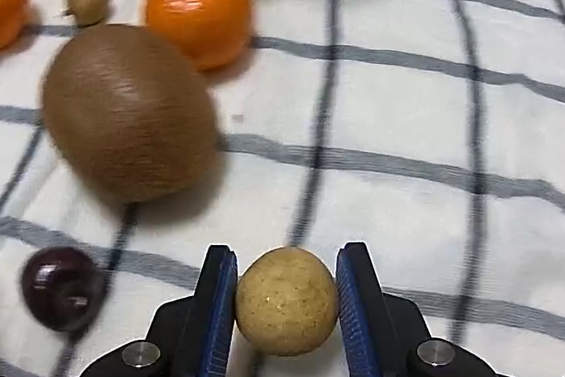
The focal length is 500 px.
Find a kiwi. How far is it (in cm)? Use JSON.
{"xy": [126, 106], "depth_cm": 14.2}
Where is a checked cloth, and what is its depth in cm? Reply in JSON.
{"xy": [472, 84], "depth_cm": 19.9}
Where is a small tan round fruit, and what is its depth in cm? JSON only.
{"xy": [288, 288], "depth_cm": 10.8}
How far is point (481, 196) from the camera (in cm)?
17.0
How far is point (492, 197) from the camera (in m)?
0.170
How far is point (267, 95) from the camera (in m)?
0.200
